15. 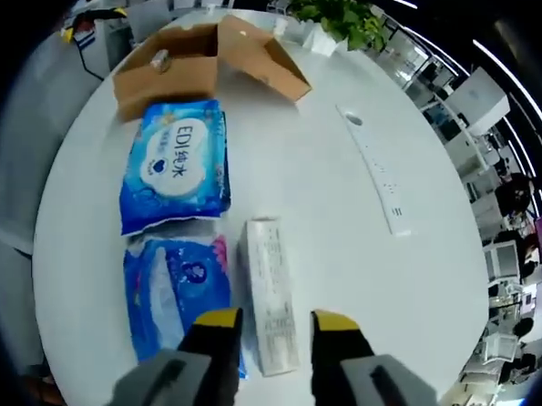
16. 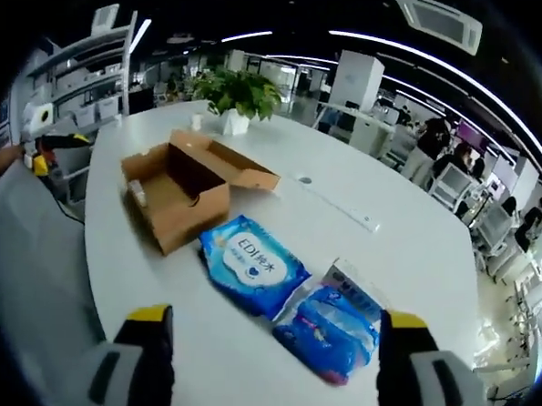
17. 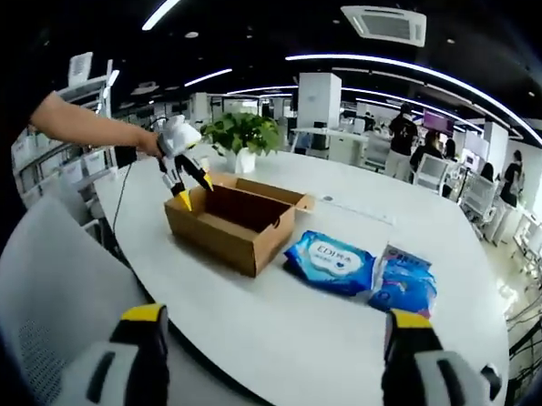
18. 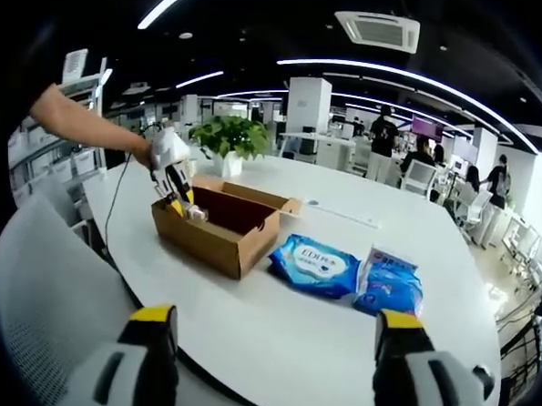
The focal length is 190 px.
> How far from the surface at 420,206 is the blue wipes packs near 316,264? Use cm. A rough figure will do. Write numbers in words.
eighty-one centimetres
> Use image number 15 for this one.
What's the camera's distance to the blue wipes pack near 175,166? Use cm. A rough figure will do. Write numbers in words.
eighteen centimetres
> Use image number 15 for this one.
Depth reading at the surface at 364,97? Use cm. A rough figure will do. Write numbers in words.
forty-four centimetres
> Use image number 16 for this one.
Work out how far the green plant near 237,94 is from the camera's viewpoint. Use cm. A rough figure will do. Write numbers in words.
sixty-six centimetres
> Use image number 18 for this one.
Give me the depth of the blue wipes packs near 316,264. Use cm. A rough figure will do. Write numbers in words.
thirty-five centimetres
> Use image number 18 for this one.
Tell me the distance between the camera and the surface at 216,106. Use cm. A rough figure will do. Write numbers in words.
five hundred seventy centimetres
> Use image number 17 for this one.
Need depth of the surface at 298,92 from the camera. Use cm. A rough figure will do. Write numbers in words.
five hundred thirty-one centimetres
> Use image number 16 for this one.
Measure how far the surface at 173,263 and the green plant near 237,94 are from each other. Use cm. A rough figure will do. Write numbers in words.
sixty-five centimetres
